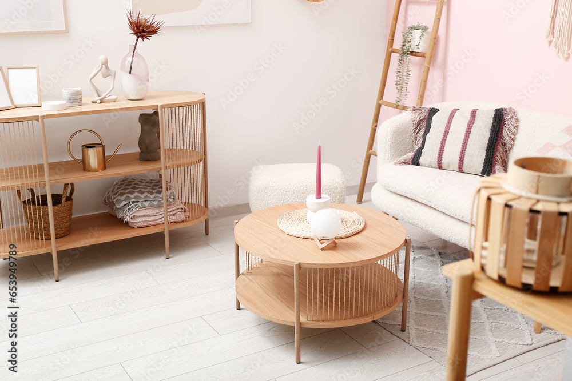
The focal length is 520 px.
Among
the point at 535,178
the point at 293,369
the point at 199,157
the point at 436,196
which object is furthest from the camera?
the point at 199,157

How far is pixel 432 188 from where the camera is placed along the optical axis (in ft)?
8.41

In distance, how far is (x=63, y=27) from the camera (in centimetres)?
277

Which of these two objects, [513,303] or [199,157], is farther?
[199,157]

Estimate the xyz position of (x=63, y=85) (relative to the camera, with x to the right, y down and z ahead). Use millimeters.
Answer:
(-1211, -570, 2852)

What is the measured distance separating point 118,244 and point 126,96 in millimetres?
864

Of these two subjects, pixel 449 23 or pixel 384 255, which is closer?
pixel 384 255

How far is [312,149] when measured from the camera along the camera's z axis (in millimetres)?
3738

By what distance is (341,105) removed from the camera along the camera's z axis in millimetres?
3766

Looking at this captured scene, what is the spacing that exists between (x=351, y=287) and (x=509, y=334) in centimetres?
65

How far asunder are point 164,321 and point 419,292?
45.8 inches

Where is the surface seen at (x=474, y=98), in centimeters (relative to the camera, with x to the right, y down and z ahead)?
(117, -57, 325)

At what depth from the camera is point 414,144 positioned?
2.95 meters

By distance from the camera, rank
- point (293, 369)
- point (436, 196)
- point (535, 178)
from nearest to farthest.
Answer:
1. point (535, 178)
2. point (293, 369)
3. point (436, 196)

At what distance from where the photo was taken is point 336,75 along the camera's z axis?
370 centimetres

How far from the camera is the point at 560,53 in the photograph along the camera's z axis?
2.68 meters

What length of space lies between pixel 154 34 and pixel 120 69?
289 millimetres

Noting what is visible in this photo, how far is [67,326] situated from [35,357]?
23 centimetres

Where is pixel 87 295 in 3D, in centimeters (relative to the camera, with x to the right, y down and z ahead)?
(-92, 49, 244)

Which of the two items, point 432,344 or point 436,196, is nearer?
point 432,344

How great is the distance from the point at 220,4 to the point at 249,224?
1.59 m

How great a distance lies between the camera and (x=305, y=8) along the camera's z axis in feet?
11.4

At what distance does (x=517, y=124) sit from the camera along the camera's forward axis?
269 centimetres
